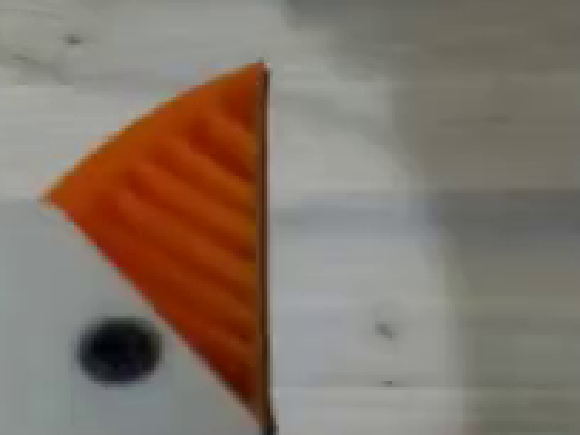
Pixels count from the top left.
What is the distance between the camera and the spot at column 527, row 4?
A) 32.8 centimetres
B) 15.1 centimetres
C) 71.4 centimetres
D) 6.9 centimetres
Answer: A
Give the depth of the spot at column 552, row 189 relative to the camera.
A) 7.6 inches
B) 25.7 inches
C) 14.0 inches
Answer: C
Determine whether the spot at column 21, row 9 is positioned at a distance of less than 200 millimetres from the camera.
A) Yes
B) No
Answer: B
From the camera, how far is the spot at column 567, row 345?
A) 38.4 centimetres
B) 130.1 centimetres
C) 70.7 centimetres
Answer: A
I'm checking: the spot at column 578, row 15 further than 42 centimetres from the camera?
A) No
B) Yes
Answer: A
